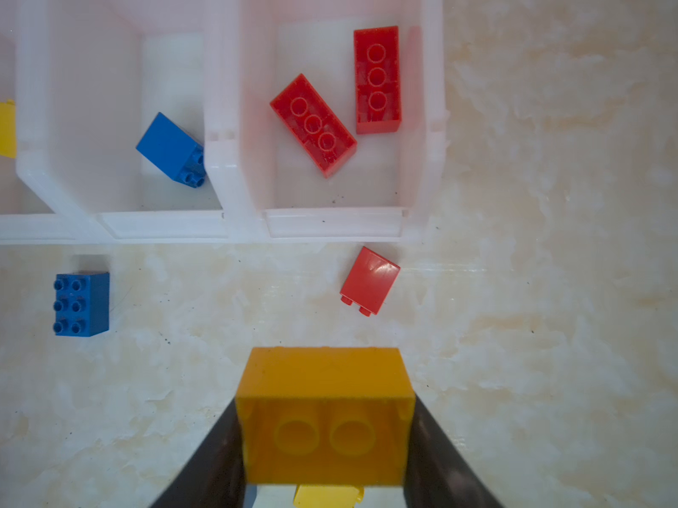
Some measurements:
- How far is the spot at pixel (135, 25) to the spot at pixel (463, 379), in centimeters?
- 37.4 cm
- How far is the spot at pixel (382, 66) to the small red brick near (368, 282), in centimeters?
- 14.6 cm
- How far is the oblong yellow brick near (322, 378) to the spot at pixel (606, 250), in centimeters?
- 24.8 cm
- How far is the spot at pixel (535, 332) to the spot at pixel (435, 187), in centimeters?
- 14.4 cm
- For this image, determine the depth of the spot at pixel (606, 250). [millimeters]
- 221 mm
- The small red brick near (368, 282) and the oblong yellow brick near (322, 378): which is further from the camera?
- The small red brick
